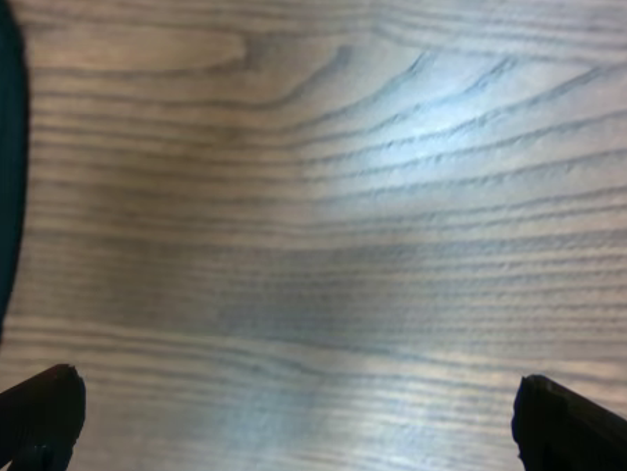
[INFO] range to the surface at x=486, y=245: 184 millimetres.
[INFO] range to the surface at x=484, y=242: 184 millimetres.
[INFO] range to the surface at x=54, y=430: 84 millimetres.
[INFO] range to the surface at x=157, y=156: 178 millimetres.
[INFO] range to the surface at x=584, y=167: 177 millimetres.
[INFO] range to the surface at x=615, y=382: 196 millimetres.
